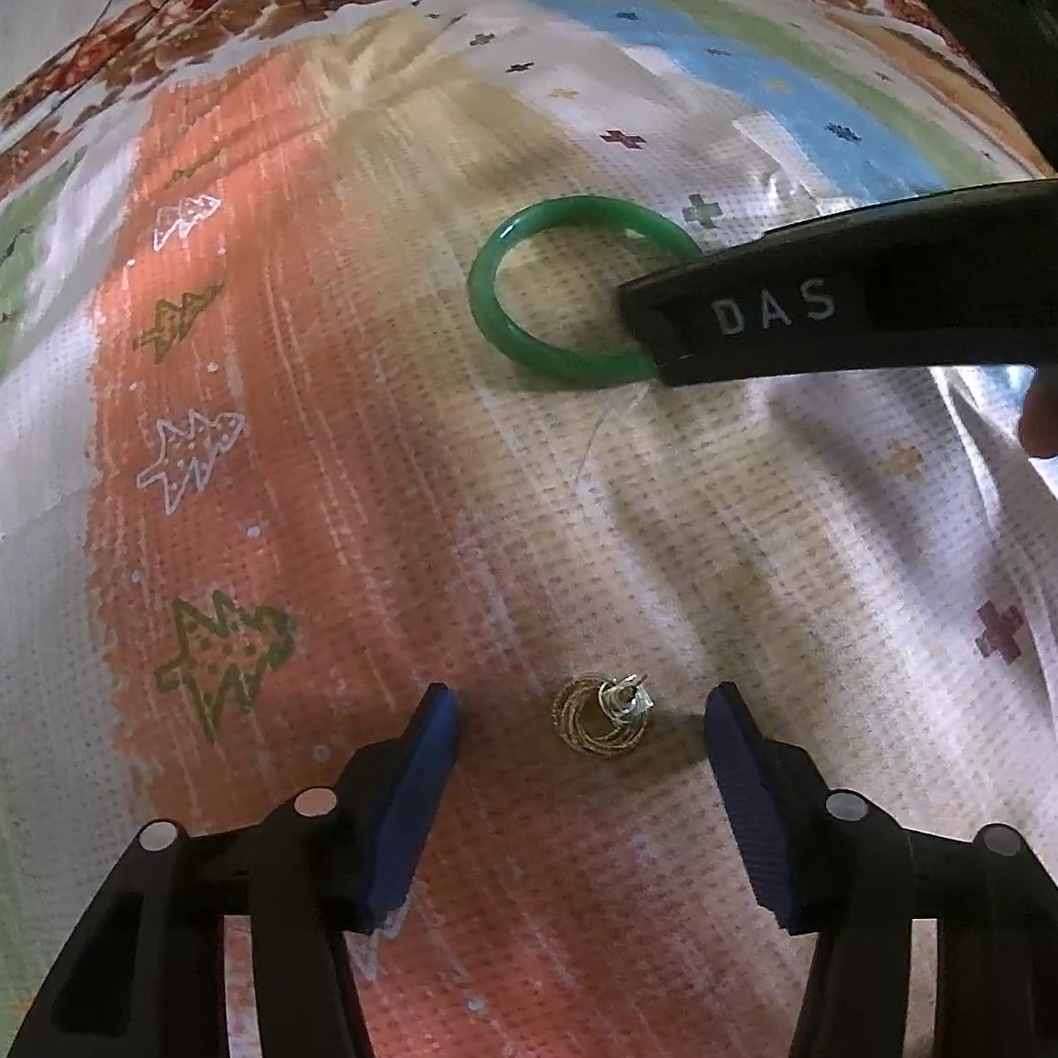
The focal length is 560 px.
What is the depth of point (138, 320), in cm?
15.2
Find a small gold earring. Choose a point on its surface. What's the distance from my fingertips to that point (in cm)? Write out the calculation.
Where the fingertips would meet: pixel (580, 707), depth ≈ 13.1 cm
Small gold earring: pixel (603, 716), depth ≈ 11.8 cm
Ahead = object depth - fingertip depth = 11.8 - 13.1 = -1.3 cm
Right of the fingertips ≈ 0.5 cm
Down from the fingertips ≈ -0.1 cm
Total distance = sqrt(ahead^2 + right^2 + down^2) = sqrt((-1.3)^2 + 0.5^2 + (-0.1)^2) = 1.4 cm
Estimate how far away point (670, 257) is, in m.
0.163
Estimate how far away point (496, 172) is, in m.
0.177
